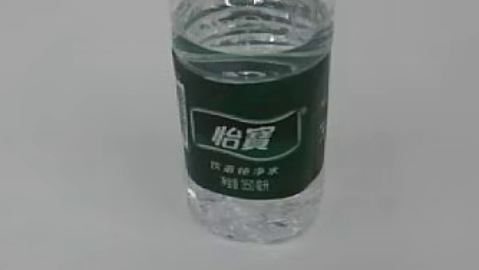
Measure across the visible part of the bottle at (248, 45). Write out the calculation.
True size ≈ 5.8 cm
Opposite edges: (171, 45), (332, 45)
Size in the image = 332 - 171 = 161 px
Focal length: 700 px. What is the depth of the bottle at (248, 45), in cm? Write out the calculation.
Distance from the camera = focal length × true size / size in the image = 700 × 5.8 / 161 = 25.2 cm
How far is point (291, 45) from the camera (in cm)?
24.3
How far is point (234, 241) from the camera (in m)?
0.300
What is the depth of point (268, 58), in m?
0.243
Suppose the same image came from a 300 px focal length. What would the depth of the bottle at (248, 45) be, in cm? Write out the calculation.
Distance from the camera = focal length × true size / size in the image = 300 × 5.8 / 161 = 10.8 cm
